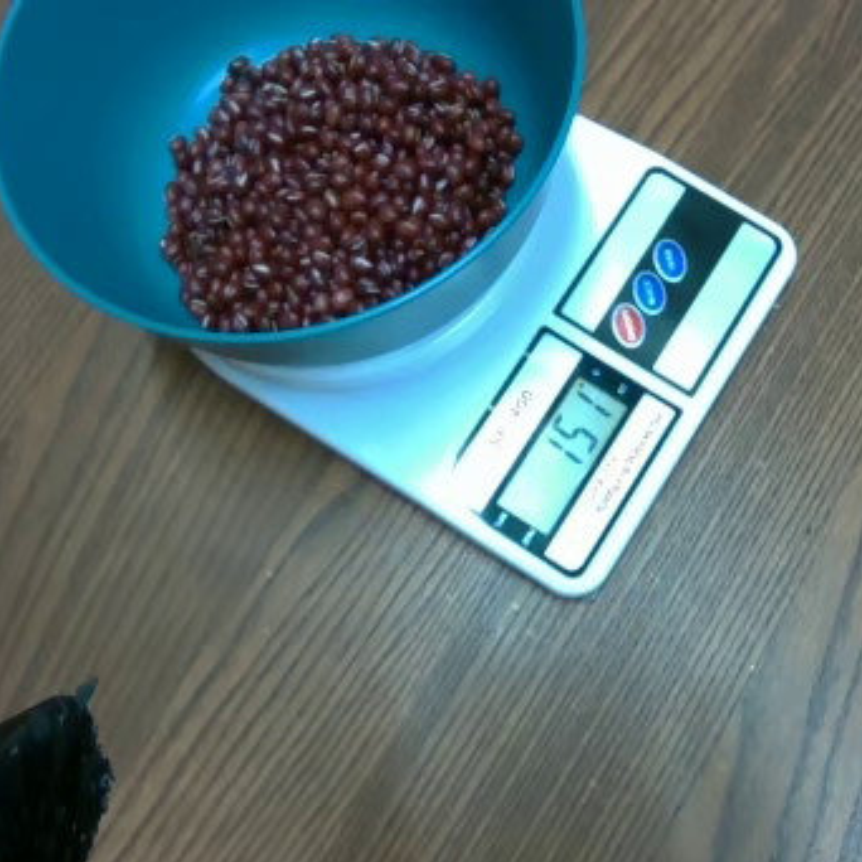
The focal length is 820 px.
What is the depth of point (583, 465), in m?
0.27
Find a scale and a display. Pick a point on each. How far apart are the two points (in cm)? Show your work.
Scale: at (520, 419), depth ≈ 27.7 cm
Display: at (560, 457), depth ≈ 27.4 cm
Offset in the image plane ≈ 1.8 cm
Depth offset = 27.7 - 27.4 = 0.3 cm
Distance = √(offset in the image plane² + depth offset²) = √(1.8² + 0.3²) = 1.8 cm
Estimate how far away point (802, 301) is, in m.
0.30
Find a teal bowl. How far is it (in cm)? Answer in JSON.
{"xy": [107, 64], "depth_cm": 26.1}
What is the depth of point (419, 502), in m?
0.28
